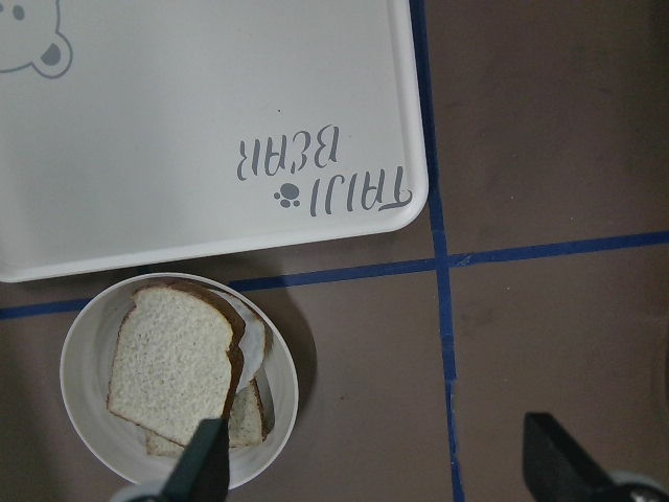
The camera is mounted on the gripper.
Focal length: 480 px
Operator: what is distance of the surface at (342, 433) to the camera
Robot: approximately 16.8 inches
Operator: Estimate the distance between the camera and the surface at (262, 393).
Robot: approximately 16.6 inches
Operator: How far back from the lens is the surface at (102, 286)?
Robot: approximately 16.2 inches
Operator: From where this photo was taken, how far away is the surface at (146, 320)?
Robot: approximately 14.9 inches
